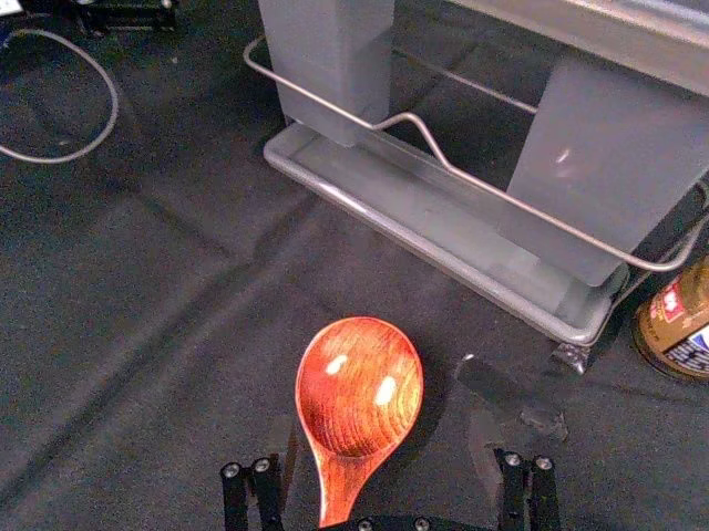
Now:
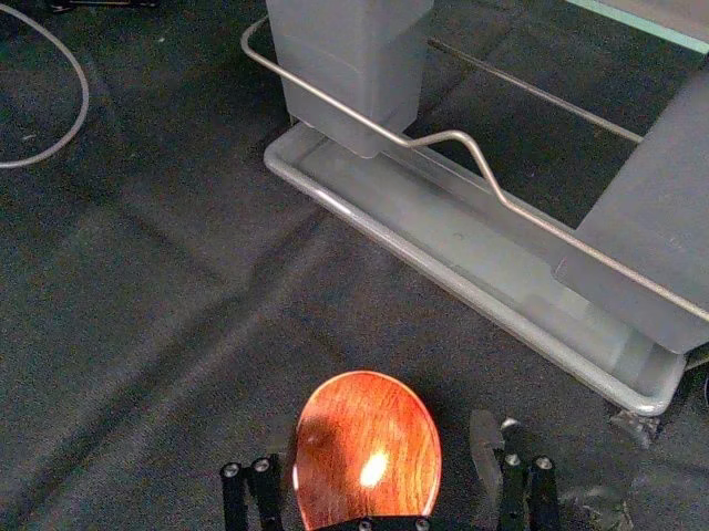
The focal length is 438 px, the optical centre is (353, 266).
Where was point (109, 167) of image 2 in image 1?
[133, 165]
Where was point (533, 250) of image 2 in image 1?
[490, 221]
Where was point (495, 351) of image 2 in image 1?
[458, 302]
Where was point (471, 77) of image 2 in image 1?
[438, 85]
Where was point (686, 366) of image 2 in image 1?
[612, 304]
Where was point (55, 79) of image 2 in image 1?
[86, 94]
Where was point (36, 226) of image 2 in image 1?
[72, 213]
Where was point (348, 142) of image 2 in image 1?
[332, 133]
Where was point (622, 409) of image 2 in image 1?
[560, 343]
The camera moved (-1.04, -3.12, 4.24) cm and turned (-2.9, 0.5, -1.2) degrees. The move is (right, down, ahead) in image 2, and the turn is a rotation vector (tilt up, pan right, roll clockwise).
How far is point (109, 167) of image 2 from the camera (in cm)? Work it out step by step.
Match in image 1: (133, 165)
Lens distortion: small
Corrected for the turn = (133, 165) rotated by (2.9, -0.5, 1.2) degrees = (128, 136)
Parallax in y = 136 - 167 = -31 px
Pixels from centre = 136 - 266 = -130 px
Depth = (focal length * move down - pixels from centre * move ahead) / parallax = (438 * (-3.12) - (-130) * 4.24) / (-31) = (-1366.56 - (-551.2)) / (-31) = -815.36 / (-31) = 26.3 cm
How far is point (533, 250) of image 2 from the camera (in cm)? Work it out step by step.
Match in image 1: (490, 221)
Lens distortion: small
Corrected for the turn = (490, 221) rotated by (2.9, -0.5, 1.2) degrees = (488, 201)
Parallax in y = 201 - 250 = -49 px
Pixels from centre = 201 - 266 = -65 px
Depth = (focal length * move down - pixels from centre * move ahead) / parallax = (438 * (-3.12) - (-65) * 4.24) / (-49) = (-1366.56 - (-275.6)) / (-49) = -1090.96 / (-49) = 22.3 cm
